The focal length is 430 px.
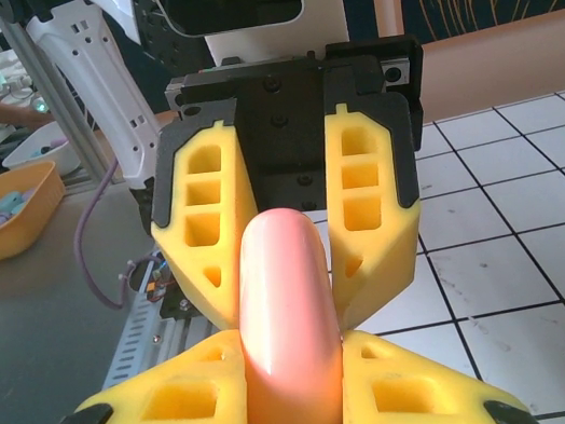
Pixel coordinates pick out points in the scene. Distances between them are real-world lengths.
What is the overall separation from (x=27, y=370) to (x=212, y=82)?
0.513m

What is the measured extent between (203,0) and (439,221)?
0.466m

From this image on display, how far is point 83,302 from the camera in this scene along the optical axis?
1.918 ft

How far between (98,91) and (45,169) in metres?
0.526

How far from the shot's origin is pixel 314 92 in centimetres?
15.0

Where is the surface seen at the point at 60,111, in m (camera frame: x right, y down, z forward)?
(-0.382, -0.173, 0.727)

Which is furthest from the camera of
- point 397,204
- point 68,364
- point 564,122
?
point 564,122

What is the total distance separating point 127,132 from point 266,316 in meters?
0.418

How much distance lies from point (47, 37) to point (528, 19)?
2.378ft

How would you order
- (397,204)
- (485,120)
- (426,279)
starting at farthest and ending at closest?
(485,120), (426,279), (397,204)

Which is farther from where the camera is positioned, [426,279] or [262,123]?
[426,279]

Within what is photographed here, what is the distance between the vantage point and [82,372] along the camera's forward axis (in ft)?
1.591

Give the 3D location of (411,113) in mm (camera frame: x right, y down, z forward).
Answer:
(49, -38, 161)

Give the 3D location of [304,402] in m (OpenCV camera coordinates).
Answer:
(0.004, 0.034, 0.076)

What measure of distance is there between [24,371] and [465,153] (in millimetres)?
652

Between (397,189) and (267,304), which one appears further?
(397,189)

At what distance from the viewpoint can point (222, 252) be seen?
0.118 metres

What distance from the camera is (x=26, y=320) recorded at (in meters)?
0.587

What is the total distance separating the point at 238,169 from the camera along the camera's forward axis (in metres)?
0.134

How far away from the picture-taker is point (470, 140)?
649mm

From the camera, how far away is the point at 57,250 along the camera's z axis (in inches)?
28.09

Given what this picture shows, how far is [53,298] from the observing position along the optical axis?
612 millimetres

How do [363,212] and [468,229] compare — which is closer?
[363,212]
